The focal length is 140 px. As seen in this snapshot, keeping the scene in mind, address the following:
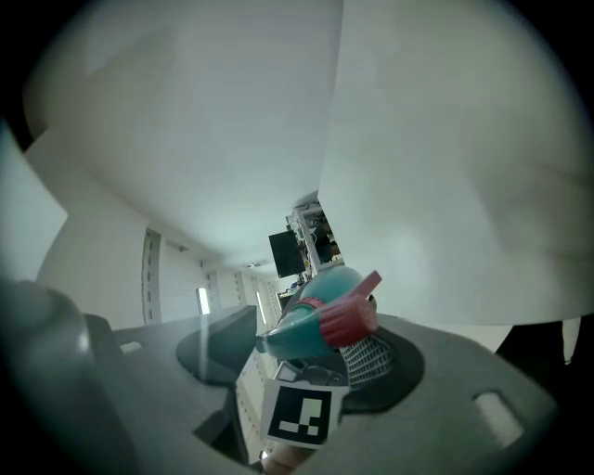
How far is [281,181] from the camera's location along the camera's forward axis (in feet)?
4.72

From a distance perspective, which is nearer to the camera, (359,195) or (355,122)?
(355,122)

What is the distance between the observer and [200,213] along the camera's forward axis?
56.94 inches

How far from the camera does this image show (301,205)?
6.385 feet

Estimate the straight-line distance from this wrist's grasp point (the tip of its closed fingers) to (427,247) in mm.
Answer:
256

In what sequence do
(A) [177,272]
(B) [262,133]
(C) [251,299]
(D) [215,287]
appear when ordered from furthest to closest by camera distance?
1. (C) [251,299]
2. (D) [215,287]
3. (A) [177,272]
4. (B) [262,133]

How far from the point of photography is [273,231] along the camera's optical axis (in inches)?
93.91

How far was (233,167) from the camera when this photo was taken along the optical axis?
109.4cm

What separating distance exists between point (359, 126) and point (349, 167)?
4.93 inches

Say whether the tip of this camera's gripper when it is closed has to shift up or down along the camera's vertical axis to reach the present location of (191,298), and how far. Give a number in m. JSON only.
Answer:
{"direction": "down", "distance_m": 0.996}

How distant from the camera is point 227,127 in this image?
0.77m

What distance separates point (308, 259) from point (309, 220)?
580 mm

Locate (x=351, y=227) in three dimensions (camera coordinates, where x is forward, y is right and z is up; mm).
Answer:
(479, 185, 39)

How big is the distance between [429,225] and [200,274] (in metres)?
3.33

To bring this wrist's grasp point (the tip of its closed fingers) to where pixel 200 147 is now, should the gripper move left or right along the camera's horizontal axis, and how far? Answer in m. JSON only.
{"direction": "left", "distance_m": 0.742}

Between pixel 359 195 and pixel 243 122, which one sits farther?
pixel 243 122

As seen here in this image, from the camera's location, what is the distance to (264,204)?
66.75 inches

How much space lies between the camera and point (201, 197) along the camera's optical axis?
4.095ft

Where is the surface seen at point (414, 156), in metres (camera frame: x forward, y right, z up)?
(0.172, 0.190, 0.137)

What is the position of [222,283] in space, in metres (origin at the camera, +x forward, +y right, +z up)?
(3.254, -1.988, -1.155)

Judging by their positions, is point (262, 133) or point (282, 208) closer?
point (262, 133)

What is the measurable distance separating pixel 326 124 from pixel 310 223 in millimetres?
1333

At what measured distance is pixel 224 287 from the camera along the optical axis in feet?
10.76

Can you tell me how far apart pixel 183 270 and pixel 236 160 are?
85.74 inches

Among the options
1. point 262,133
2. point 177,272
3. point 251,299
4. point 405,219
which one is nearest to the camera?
point 405,219

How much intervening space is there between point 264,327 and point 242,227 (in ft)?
12.79

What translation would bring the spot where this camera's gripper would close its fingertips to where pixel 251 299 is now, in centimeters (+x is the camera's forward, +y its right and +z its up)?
(413.2, -157.4, -193.0)
